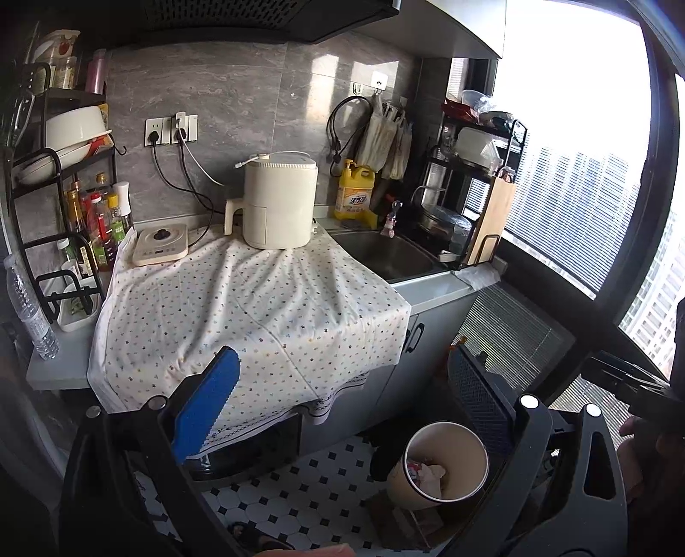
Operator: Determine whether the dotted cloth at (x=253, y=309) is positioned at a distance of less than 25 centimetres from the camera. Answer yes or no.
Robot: no
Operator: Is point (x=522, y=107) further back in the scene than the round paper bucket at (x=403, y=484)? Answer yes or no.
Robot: yes
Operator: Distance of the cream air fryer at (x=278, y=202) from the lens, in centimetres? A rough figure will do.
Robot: 67 centimetres
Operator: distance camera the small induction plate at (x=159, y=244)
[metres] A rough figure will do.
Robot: 0.63 metres
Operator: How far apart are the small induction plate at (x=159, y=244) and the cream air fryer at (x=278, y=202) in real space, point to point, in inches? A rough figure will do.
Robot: 15 inches
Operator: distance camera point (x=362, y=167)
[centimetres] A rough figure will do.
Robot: 96 centimetres
